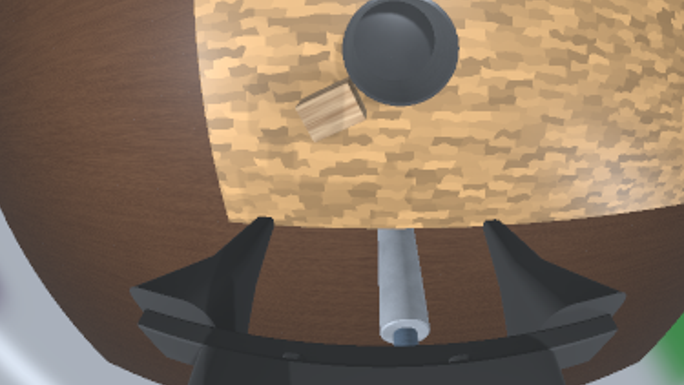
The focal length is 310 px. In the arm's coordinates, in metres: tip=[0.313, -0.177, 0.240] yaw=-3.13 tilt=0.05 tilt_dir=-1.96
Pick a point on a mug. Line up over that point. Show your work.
Mug: at (400, 44)
Going straight down, the gripper lands at: (375, 79)
Error right in the picture ≈ 0.024 m
Error up in the picture ≈ 0.039 m
Picture right, in the arm's axes = (cos(yaw), sin(yaw)) = (cos(-3.13), sin(-3.13)) = (-1.000, -0.012)
Picture up, in the arm's axes = (-sin(yaw), cos(yaw)) = (0.012, -1.000)
Move = error right · picture right + error up · picture up = 0.024 · (-1.000, -0.012) + 0.039 · (0.012, -1.000) = (-0.024, -0.039) m
New position = tip + move = (0.313, -0.177) + (-0.024, -0.039) = (0.289, -0.216) m
Length of the move = √((-0.024)² + (-0.039)²) = 0.046 m
Already lined up (within 0.02 m)? 0.046 ≥ 0.02, so no
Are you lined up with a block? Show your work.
Block: at (332, 110)
Going straight down, the gripper lands at: (375, 79)
Error right in the picture ≈ -0.042 m
Error up in the picture ≈ -0.025 m
Picture right, in the arm's axes = (cos(yaw), sin(yaw)) = (cos(-3.13), sin(-3.13)) = (-1.000, -0.012)
Picture up, in the arm's axes = (-sin(yaw), cos(yaw)) = (0.012, -1.000)
Move = error right · picture right + error up · picture up = -0.042 · (-1.000, -0.012) + (-0.025) · (0.012, -1.000) = (0.042, 0.026) m
New position = tip + move = (0.313, -0.177) + (0.042, 0.026) = (0.355, -0.151) m
Length of the move = √(0.042² + 0.026²) = 0.049 m
Lined up (within 0.02 m)? 0.049 ≥ 0.02, so no
